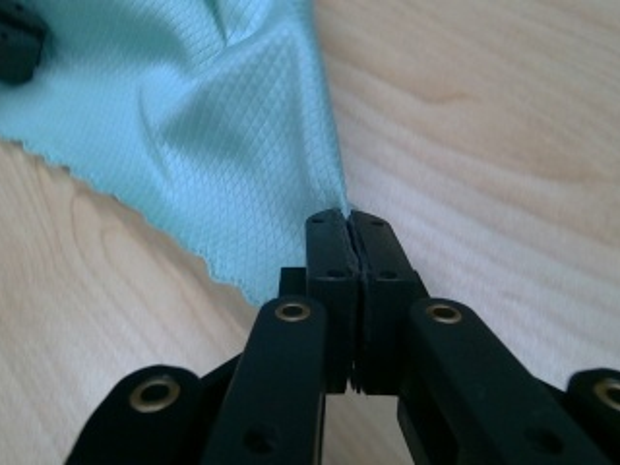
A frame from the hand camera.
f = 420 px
Looking at the spot at (223, 390) and the cloth seen at (190, 117), the camera sits closer to the spot at (223, 390).
The spot at (572, 258) and the cloth seen at (190, 117) sit about 12.7 centimeters from each other.
From the viewpoint of this photo, the spot at (407, 227) is 13.5 centimeters away.
Relative to the camera, the spot at (124, 268) sits at a depth of 13.8 centimeters.
In the real scene, the spot at (309, 154) and the spot at (124, 268) are separated by 7.1 centimeters, point to point.
From the lens, the spot at (309, 154) is about 12.4 centimeters away.
